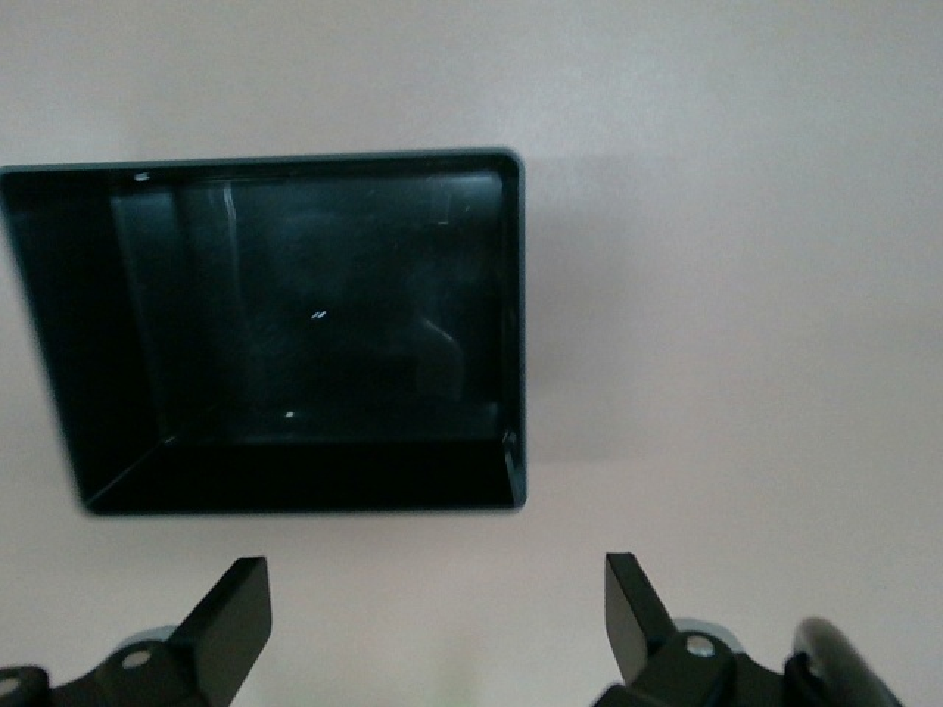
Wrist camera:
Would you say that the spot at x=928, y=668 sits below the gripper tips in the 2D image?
yes
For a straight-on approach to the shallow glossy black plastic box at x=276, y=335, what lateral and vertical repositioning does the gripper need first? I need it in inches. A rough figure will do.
left: 6 in and up: 2 in
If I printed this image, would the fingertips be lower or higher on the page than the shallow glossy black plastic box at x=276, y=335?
lower
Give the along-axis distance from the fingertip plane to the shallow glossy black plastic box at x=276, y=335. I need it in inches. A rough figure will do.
approx. 12 in
